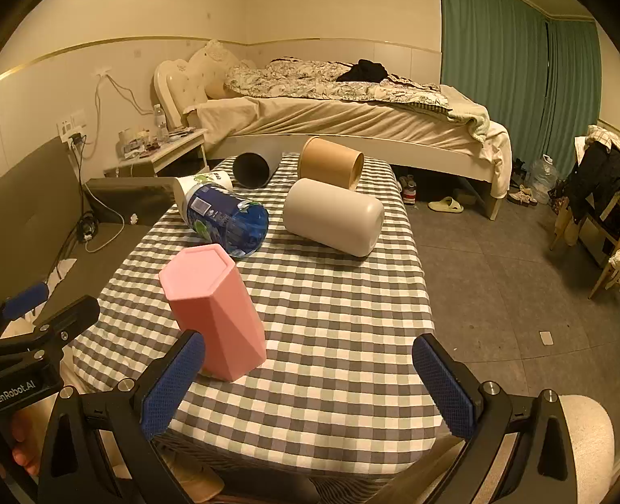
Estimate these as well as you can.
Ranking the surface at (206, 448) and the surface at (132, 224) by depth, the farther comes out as the surface at (132, 224).
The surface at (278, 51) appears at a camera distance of 80 in.
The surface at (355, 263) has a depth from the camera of 11 in.
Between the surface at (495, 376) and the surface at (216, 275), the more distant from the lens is the surface at (495, 376).
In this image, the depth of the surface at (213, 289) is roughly 5 in.
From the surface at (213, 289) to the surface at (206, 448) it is 5 in.
